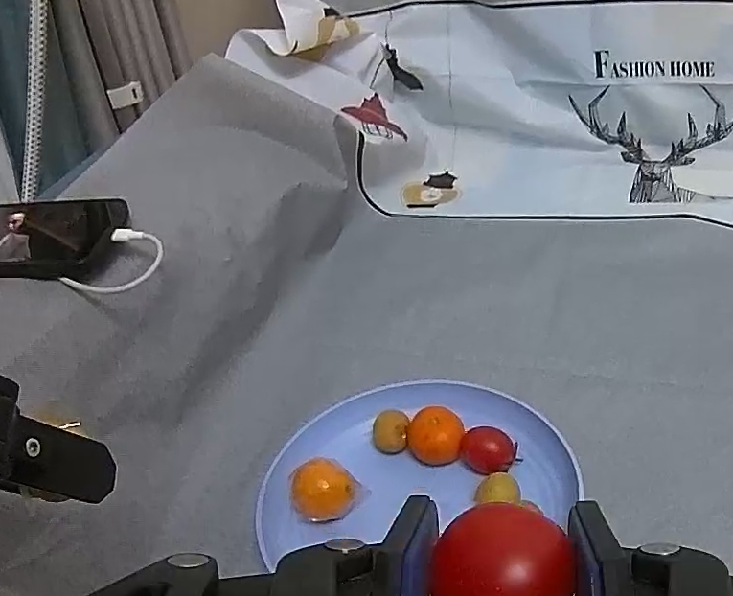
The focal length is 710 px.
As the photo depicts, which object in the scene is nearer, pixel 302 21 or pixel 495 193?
pixel 302 21

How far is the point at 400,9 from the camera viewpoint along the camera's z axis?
742 mm

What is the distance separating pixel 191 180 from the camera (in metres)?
0.551

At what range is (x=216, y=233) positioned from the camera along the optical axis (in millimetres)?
538

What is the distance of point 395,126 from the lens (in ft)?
2.372

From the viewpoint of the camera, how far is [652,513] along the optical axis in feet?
1.278

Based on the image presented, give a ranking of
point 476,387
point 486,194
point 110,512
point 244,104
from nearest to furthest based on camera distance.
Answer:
point 110,512, point 476,387, point 244,104, point 486,194

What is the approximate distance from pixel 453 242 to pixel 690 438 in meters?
0.309

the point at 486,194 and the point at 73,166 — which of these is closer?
the point at 486,194

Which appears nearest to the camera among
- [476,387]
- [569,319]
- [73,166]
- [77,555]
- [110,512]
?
[77,555]

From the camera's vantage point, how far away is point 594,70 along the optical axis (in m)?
0.694

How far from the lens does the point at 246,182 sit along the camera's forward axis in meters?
0.578

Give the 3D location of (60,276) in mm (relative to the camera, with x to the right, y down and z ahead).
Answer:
(-203, -17, 444)

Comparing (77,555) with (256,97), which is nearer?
(77,555)

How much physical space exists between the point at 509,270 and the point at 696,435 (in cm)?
23.9

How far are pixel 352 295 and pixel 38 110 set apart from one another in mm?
509

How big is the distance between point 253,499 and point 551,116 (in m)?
0.510

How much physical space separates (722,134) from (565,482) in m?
0.463

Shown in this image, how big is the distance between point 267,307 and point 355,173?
171 millimetres

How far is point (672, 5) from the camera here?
0.633 m

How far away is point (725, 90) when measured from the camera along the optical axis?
64.6 centimetres

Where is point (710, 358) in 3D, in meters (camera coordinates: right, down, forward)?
(0.250, 0.043, 0.480)

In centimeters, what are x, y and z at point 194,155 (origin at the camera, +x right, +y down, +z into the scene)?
(-14.2, -11.6, 56.9)
